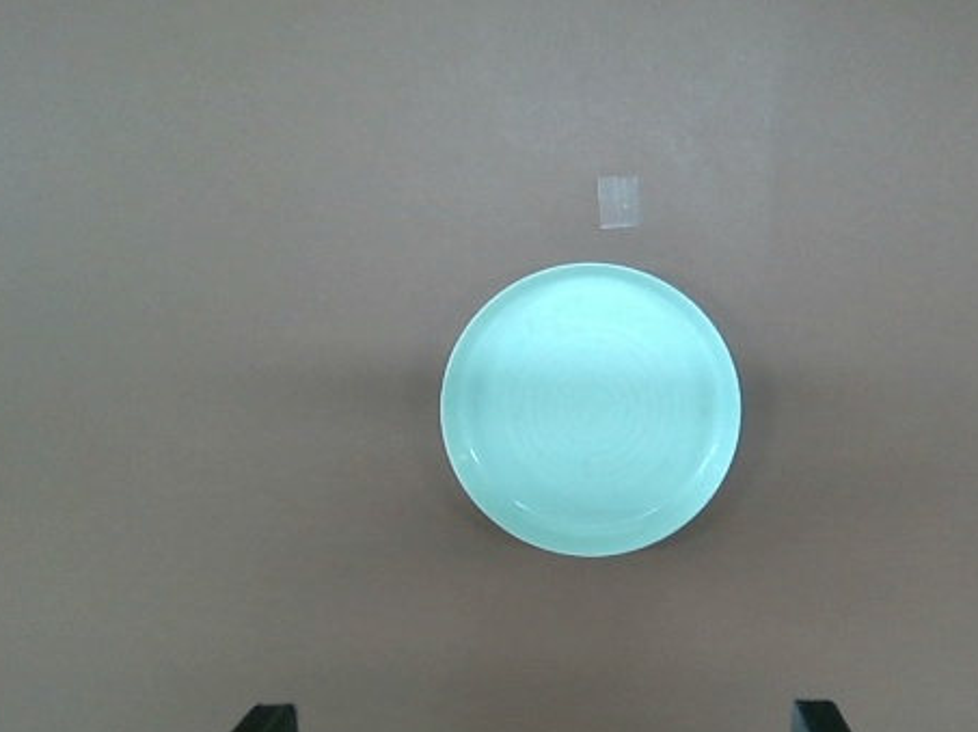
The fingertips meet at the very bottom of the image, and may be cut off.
**Advance the TCP 7 inches along its approach direction: would it remain short of the green plate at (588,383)?
A) Yes
B) No**
A

**Looking at this wrist-camera photo, should the end effector go up or down to be pointed right at the green plate?
A) down
B) up**
B

